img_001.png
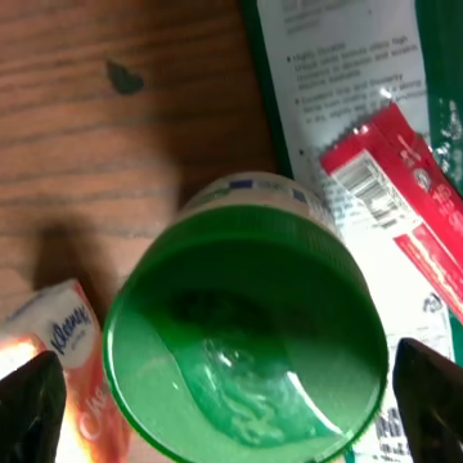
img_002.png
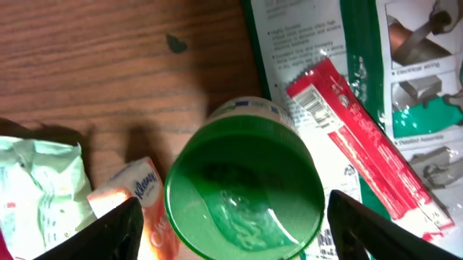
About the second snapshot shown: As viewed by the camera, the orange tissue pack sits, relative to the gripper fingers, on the left.
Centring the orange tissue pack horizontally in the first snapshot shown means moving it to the right.
